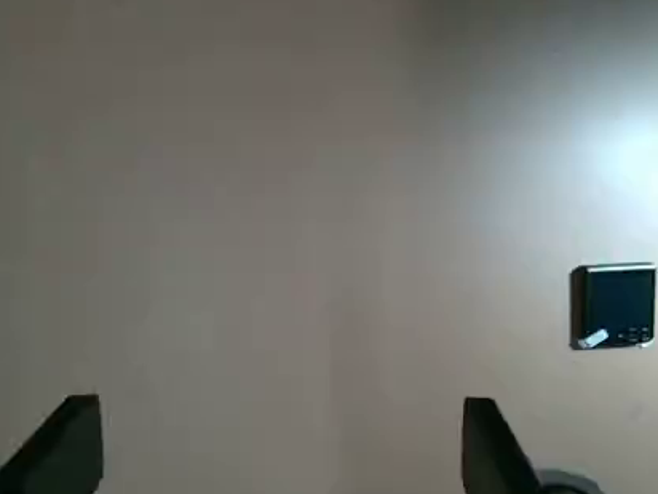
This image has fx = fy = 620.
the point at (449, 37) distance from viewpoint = 23.7 in
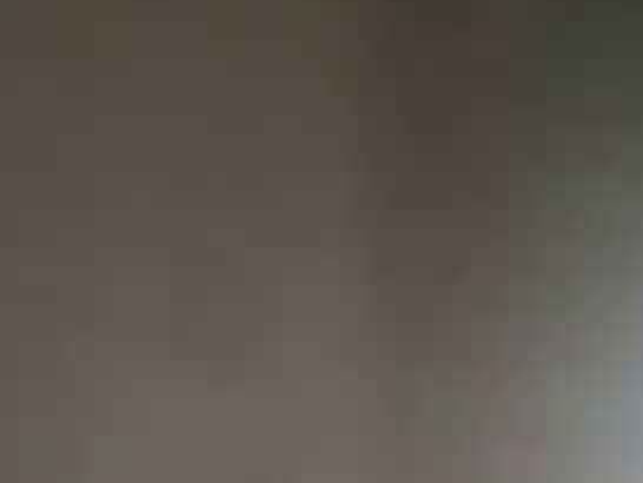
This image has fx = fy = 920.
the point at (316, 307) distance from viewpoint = 14.8 in
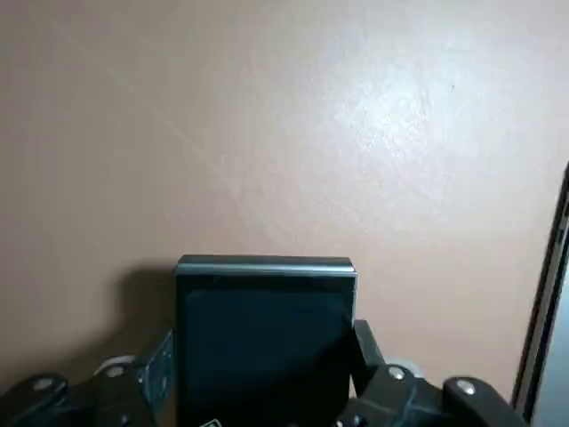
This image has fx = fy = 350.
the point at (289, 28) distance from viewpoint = 6.6 in
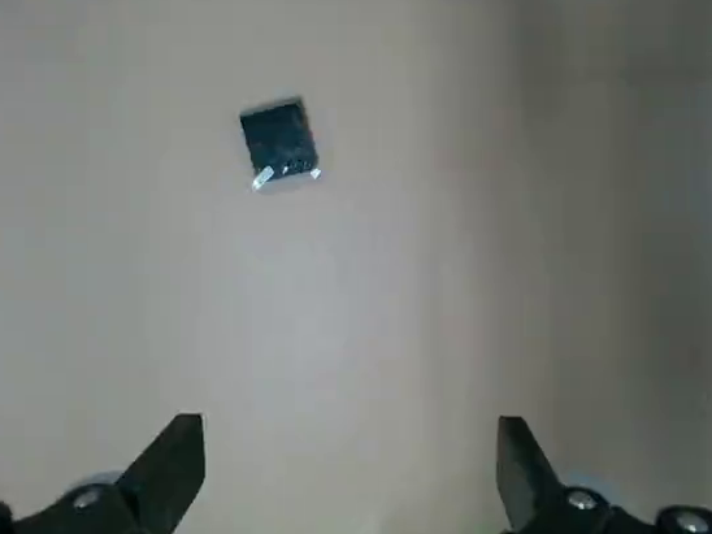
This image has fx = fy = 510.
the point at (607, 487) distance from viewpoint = 25.2 in
